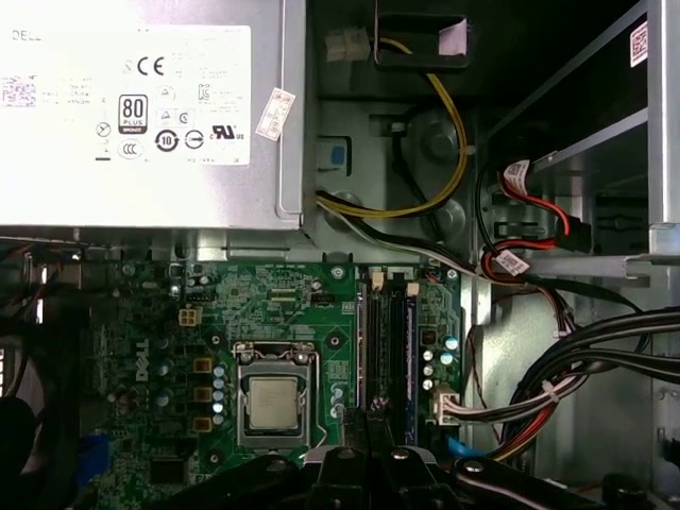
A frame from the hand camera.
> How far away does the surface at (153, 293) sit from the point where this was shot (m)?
0.27 m.
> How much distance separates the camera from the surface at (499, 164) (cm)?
23 cm.
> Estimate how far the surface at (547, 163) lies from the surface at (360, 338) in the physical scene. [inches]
6 in.
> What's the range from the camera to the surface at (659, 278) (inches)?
9 in.
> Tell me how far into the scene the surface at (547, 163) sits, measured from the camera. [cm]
20 cm.
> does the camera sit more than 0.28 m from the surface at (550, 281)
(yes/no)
No.
